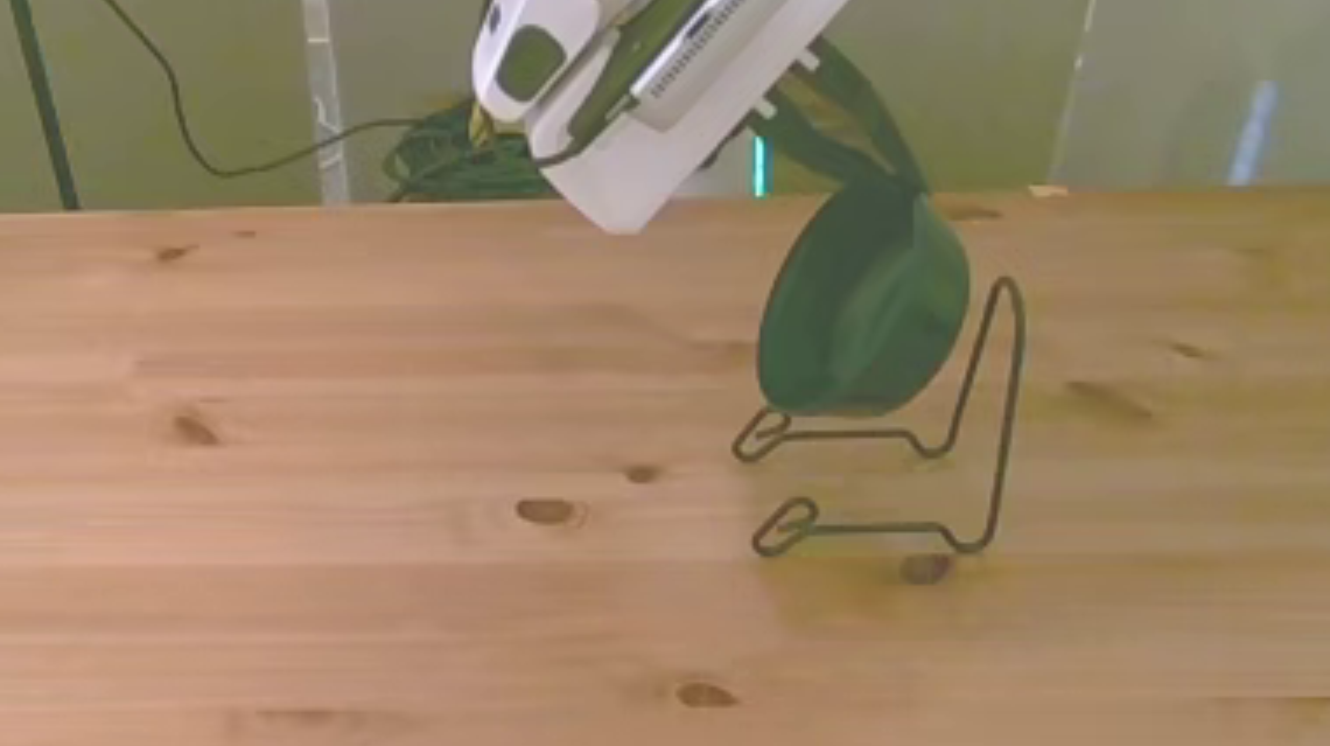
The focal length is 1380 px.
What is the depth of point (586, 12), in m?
0.548
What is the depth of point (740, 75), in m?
0.587
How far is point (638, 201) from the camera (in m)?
0.611
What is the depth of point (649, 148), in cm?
60.0
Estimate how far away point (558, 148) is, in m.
0.594
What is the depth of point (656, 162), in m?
0.603
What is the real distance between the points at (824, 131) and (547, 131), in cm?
12.5
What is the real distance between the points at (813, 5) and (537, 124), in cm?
12.5
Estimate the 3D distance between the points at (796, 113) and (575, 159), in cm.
9.9
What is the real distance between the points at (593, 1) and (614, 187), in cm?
9.3
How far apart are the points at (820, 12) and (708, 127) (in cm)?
6.6
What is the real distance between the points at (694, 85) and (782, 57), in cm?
3.8
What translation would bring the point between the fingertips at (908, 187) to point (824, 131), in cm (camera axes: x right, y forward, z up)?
-4.6, -2.8, 2.2
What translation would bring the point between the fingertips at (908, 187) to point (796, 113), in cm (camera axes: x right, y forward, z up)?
-5.9, -3.2, 2.9
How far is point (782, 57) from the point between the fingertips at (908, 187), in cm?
10.0
